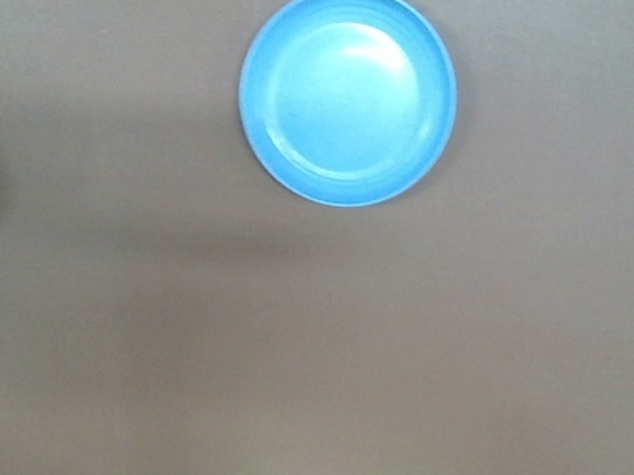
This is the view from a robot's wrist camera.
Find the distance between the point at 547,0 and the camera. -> About 54.2 cm.
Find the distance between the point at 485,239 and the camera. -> About 61.0 cm.
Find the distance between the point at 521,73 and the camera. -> About 56.1 cm.
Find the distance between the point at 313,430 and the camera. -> About 69.3 cm.
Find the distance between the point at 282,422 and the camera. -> About 69.3 cm.
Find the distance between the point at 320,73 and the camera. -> About 56.9 cm.
